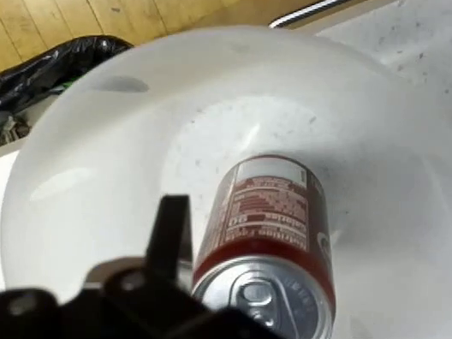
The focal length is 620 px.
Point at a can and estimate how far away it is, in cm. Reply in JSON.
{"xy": [260, 274], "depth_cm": 22.4}
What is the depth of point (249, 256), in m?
0.224
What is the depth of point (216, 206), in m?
0.287
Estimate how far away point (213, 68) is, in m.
0.297
